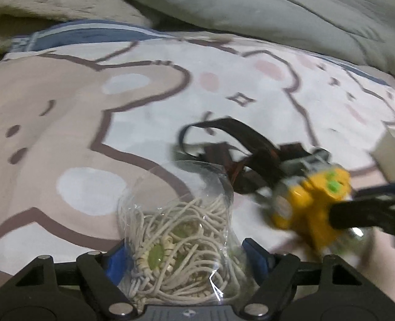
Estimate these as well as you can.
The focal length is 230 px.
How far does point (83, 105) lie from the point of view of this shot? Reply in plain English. 0.244 meters, roughly.
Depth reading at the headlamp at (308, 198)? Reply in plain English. 0.151 meters or so.
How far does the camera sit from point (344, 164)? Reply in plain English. I'd estimate 0.236 meters.
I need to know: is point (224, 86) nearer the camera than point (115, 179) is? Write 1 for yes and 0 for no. 0
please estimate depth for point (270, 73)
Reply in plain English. Looks like 0.331 meters.
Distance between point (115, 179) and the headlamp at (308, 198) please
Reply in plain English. My estimate is 0.156 meters.
